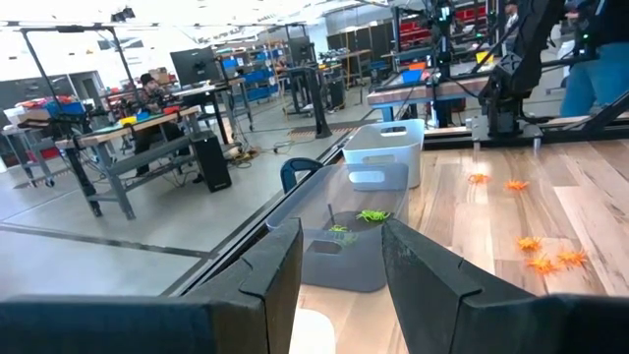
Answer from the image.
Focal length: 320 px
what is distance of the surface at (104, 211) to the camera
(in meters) Its depth is about 3.481 meters.
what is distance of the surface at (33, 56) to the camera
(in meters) Its depth is about 2.939 meters.
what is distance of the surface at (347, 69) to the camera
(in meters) Its depth is about 5.376 meters.
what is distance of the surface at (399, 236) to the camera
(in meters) Its depth is about 0.090 meters.
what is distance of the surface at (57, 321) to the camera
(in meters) Its depth is about 0.034 meters.
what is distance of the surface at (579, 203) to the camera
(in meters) Its depth is about 0.420 meters.
